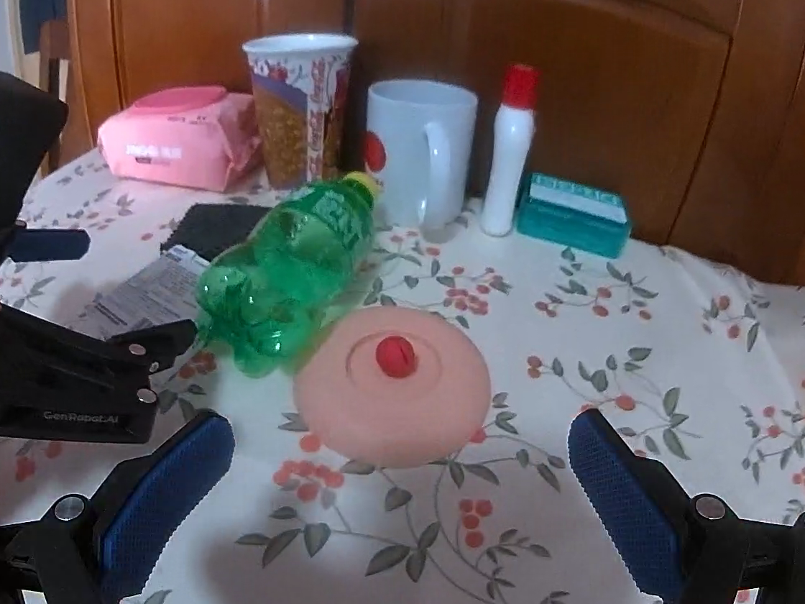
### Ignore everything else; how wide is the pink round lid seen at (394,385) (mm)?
96 mm.

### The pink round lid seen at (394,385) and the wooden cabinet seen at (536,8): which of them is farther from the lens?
The wooden cabinet.

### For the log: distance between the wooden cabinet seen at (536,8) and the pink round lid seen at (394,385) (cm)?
29.3 cm.

